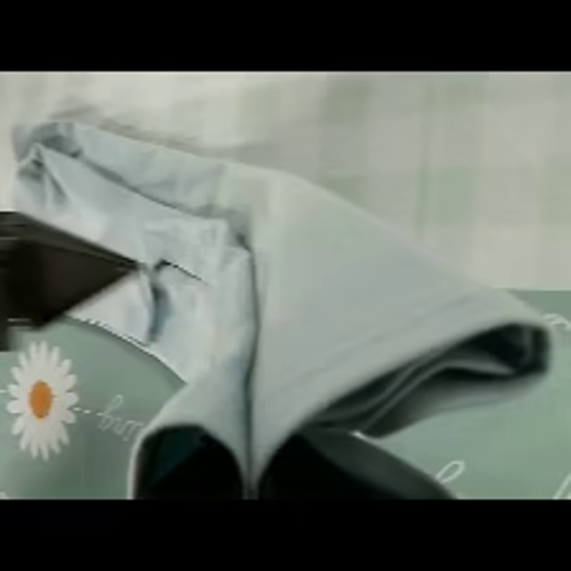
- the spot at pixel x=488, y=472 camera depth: 0.367 metres.
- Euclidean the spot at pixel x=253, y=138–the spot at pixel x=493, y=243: 0.211 metres.
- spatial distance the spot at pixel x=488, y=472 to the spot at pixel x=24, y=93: 0.606 metres.
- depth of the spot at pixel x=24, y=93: 0.658 metres.
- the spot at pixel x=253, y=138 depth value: 0.479 metres.
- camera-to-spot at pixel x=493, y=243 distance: 0.371 metres.
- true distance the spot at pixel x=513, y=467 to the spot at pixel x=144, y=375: 0.323 metres.
